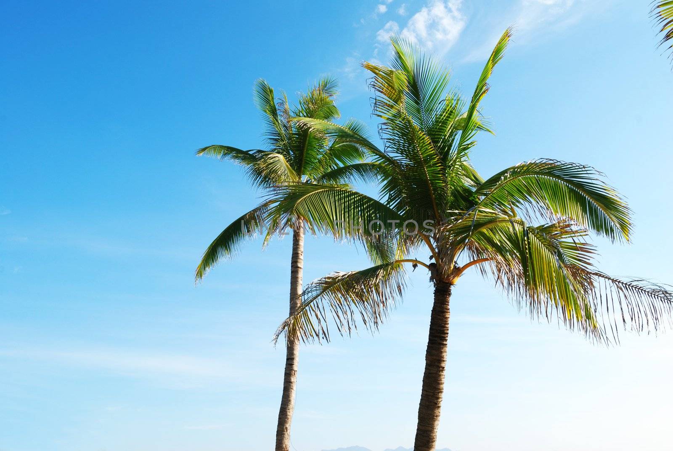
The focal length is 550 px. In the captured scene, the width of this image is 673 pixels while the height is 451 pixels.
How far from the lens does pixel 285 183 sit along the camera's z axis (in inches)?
389

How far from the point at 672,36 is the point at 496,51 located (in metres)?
3.64

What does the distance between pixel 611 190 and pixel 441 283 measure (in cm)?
294

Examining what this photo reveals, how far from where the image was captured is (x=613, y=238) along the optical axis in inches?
335

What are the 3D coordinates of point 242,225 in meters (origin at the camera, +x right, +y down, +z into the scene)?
(-2.52, -0.01, 14.91)

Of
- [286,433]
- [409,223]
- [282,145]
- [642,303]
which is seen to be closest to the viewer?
[642,303]

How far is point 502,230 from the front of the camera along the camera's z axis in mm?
8062

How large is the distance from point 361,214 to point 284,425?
6670 millimetres

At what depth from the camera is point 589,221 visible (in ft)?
28.3

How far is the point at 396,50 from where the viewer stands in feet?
32.3

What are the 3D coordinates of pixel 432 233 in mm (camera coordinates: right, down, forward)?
(1600, 133, 9219)

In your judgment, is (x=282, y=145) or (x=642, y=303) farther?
(x=282, y=145)

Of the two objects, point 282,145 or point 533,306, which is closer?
point 533,306

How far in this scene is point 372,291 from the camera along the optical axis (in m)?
9.45

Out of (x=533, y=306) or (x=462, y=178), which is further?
(x=462, y=178)

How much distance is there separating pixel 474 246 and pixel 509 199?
978 millimetres

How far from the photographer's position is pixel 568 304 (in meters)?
7.40

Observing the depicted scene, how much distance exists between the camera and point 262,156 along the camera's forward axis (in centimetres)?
1585

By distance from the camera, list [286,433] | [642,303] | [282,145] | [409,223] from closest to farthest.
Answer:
[642,303], [409,223], [286,433], [282,145]

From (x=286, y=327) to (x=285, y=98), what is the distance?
9124mm

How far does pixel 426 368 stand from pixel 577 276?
2.71 metres

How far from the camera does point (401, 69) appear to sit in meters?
9.88

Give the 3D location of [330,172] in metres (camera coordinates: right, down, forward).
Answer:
(-0.16, -1.38, 14.57)
